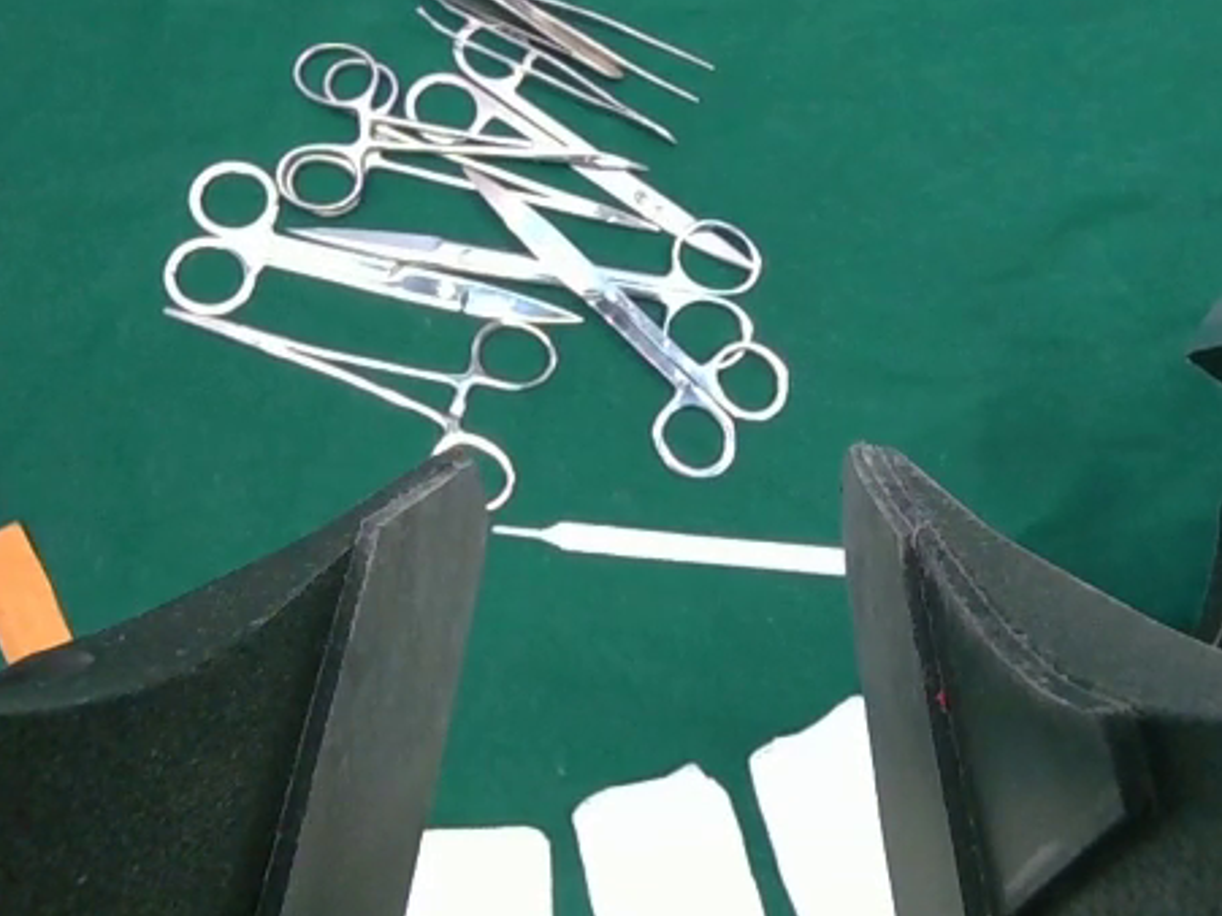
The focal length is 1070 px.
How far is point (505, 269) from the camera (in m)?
0.36
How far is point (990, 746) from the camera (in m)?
0.08
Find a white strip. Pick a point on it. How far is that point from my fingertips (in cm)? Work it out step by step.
Where the fingertips would meet: at (660, 471), depth ≈ 14.9 cm
White strip: at (676, 895), depth ≈ 32.4 cm
Forward = object depth − fingertip depth = 32.4 − 14.9 = 17.5 cm
Right of the fingertips ≈ -0.4 cm
Down from the fingertips ≈ 15.2 cm
Straight-line distance = √(forward² + right² + down²) = √(17.5² + (-0.4)² + 15.2²) = 23.2 cm
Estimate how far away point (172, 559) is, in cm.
32.5
